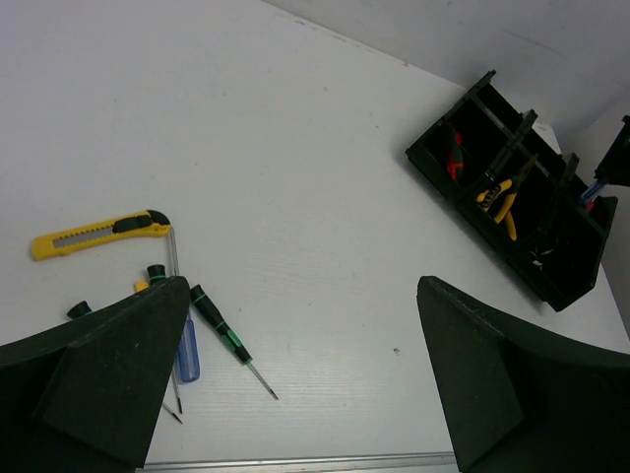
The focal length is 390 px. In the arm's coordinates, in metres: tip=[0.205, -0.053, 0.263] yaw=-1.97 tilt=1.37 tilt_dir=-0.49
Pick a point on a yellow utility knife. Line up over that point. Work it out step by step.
Yellow utility knife: at (148, 222)
Where the gripper would land: (200, 372)
Gap right in the image: about -0.074 m
Gap up in the image: about 0.147 m
Image right, in the arm's axes = (cos(yaw), sin(yaw)) = (cos(-1.97), sin(-1.97)) = (-0.389, -0.921)
Image up, in the arm's axes = (-sin(yaw), cos(yaw)) = (0.921, -0.389)
Move = gap right * image right + gap up * image up = -0.074 * (-0.389, -0.921) + 0.147 * (0.921, -0.389) = (0.164, 0.011) m
New position = tip + move = (0.205, -0.053) + (0.164, 0.011) = (0.369, -0.042) m
Length of the move = sqrt(0.164^2 + 0.011^2) = 0.164 m
Lined up already (within 0.02 m)? 0.164 >= 0.02, so no
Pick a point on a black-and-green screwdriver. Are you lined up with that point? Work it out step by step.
Black-and-green screwdriver: at (207, 307)
Where the gripper would land: (200, 372)
Gap right in the image: about -0.002 m
Gap up in the image: about 0.063 m
Image right, in the arm's axes = (cos(yaw), sin(yaw)) = (cos(-1.97), sin(-1.97)) = (-0.389, -0.921)
Image up, in the arm's axes = (-sin(yaw), cos(yaw)) = (0.921, -0.389)
Move = gap right * image right + gap up * image up = -0.002 * (-0.389, -0.921) + 0.063 * (0.921, -0.389) = (0.059, -0.023) m
New position = tip + move = (0.205, -0.053) + (0.059, -0.023) = (0.264, -0.076) m
Length of the move = sqrt(0.059^2 + (-0.023)^2) = 0.063 m
Lined up (within 0.02 m)? 0.063 >= 0.02, so no
